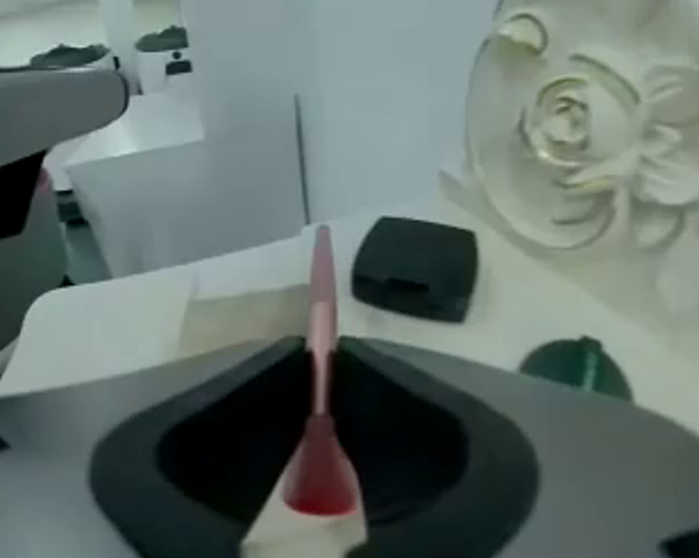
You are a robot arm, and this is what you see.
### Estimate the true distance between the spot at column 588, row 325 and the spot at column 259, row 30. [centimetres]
Best guess: 79.0 cm.

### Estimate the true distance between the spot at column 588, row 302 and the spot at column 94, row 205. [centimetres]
Best guess: 92.6 cm.

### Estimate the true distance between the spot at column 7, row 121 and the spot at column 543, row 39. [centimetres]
Best guess: 23.6 cm.

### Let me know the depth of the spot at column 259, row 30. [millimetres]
I'd say 604 mm.

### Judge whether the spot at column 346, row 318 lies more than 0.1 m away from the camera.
Yes.

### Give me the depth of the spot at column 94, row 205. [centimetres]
Maybe 69.4 cm.

